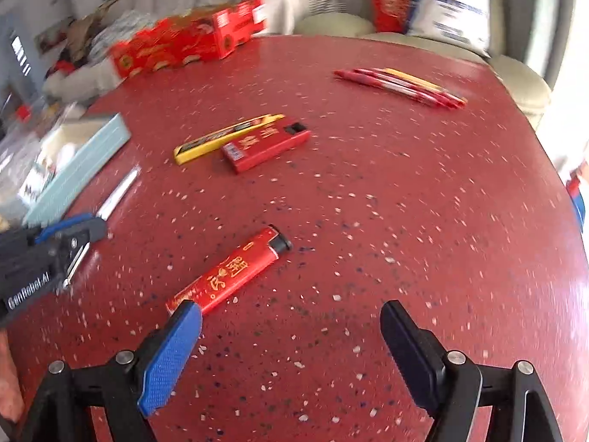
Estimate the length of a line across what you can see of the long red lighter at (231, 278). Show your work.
True span ≈ 1.8 cm
Edges: (219, 263), (239, 289)
Apparent span = √((239 − 219)² + (289 − 263)²) = 33 px
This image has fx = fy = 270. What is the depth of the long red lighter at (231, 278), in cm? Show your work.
Distance = focal length × true span ÷ apparent span = 270 × 1.8 ÷ 33 = 14.7 cm
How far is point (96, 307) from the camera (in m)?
0.138
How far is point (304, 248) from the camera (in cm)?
15.2
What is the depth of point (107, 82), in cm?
127.1
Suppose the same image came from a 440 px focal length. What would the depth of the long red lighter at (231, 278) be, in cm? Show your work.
Distance = focal length × true span ÷ apparent span = 440 × 1.8 ÷ 33 = 24.0 cm
